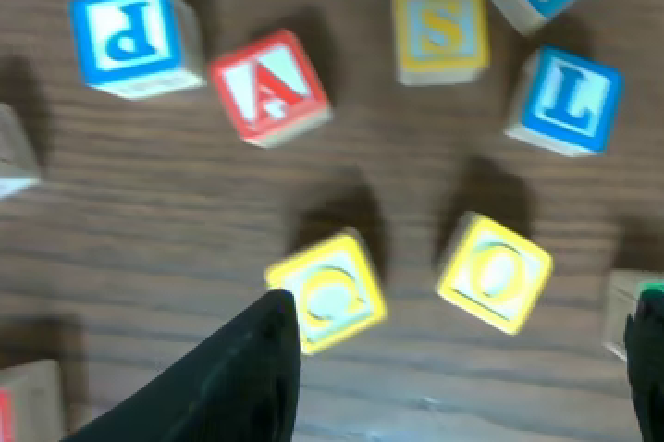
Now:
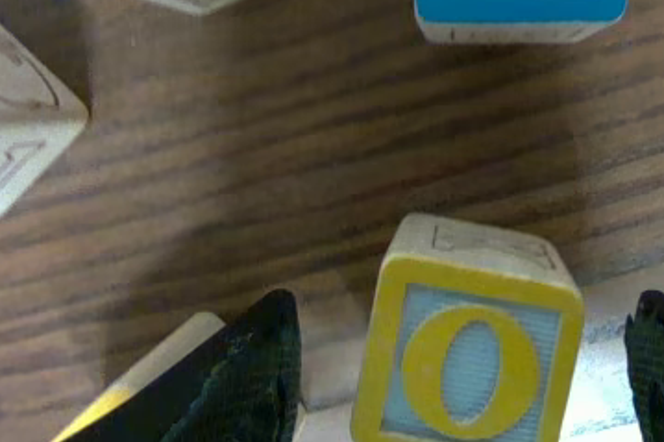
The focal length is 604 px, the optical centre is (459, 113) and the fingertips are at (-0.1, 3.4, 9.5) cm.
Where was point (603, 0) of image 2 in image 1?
[596, 142]
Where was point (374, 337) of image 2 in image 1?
[460, 249]
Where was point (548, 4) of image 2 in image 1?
[573, 136]
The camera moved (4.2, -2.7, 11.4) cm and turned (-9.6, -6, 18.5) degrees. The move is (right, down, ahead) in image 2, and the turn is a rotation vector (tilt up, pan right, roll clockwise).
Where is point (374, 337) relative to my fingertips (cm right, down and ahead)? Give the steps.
Match in image 1: (460, 249)
Lens distortion: small
With the camera's turn undone = (460, 249) rotated by (9.6, 6, -18.5) degrees = (548, 131)
Disparity in y = 131 - 337 = -206 px
Pixels from centre = 131 - 113 = 18 px
Depth = (focal length × move down - pixels from centre × move ahead) / disparity = (604 × (-2.7) - 18 × 11.4) / (-206) = (-1630.8 - 205.2) / (-206) = -1836 / (-206) = 8.9 cm
Right of the camera = (x - centre x) × depth / focal length = (374 - 459) × 8.9 / 604 = -1.3 cm
Down from the camera = (y - centre y) × depth / focal length = (337 - 113) × 8.9 / 604 = 3.3 cm
From the fingertips = (right, down, depth) - fingertips = (-1.3, 3.3, 8.9) - (-0.1, 3.4, 9.5) = (-1.2, -0.1, -0.6) cm
Would closing now pinch that exact spot? yes
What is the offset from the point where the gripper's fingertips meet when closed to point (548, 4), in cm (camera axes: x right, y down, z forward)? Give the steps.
Match in image 1: (573, 136)
Lens distortion: small
With the camera's turn undone = (573, 136) rotated by (9.6, 6, -18.5) degrees = (626, -14)
Disparity in x = 626 - 548 = 78 px
Pixels from centre = 626 - 459 = 167 px
Depth = (focal length × move right - pixels from centre × move ahead) / disparity = (604 × 4.2 - 167 × 11.4) / 78 = (2536.8 - 1903.8) / 78 = 633 / 78 = 8.1 cm
Right of the camera = (x - centre x) × depth / focal length = (548 - 459) × 8.1 / 604 = 1.2 cm
Down from the camera = (y - centre y) × depth / focal length = (4 - 113) × 8.1 / 604 = -1.5 cm
From the fingertips = (right, down, depth) - fingertips = (1.2, -1.5, 8.1) - (-0.1, 3.4, 9.5) = (1.3, -4.9, -1.4) cm
Would closing now pinch that exact spot? no
